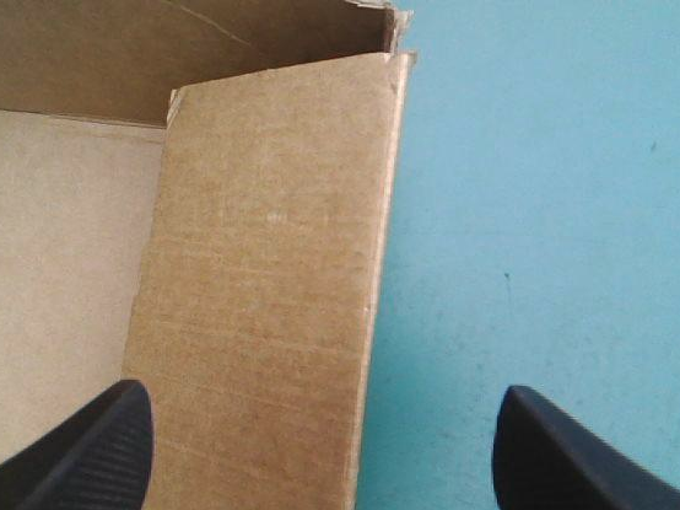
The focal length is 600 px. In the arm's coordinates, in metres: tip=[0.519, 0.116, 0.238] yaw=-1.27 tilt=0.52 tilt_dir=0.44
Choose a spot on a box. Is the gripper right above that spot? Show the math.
Box: pixel (183, 240)
Going straight down, the gripper lands at: (330, 413)
Error right in the image ≈ -0.048 m
Error up in the image ≈ 0.050 m
Image right, in the arm's axes = (cos(yaw), sin(yaw)) = (cos(-1.27), sin(-1.27)) = (0.296, -0.955)
Image up, in the arm's axes = (-sin(yaw), cos(yaw)) = (0.955, 0.296)
Move = error right · image right + error up · image up = -0.048 · (0.296, -0.955) + 0.050 · (0.955, 0.296) = (0.034, 0.061) m
New position = tip + move = (0.519, 0.116) + (0.034, 0.061) = (0.553, 0.177) m
Length of the move = √(0.034² + 0.061²) = 0.070 m
Lined up (within 0.02 m)? 0.070 ≥ 0.02, so no
